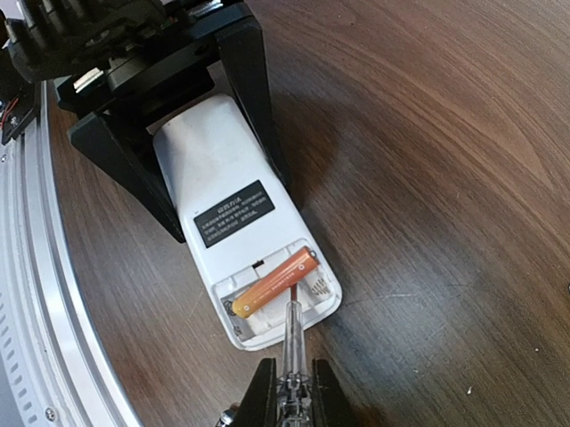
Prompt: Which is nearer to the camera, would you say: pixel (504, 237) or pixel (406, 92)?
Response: Pixel (504, 237)

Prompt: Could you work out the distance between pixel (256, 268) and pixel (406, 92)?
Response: 13.6 centimeters

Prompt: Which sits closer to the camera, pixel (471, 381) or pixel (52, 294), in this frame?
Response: Pixel (471, 381)

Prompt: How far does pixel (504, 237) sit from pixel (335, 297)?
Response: 9.5 centimeters

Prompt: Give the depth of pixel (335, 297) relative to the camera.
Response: 12.3 centimeters

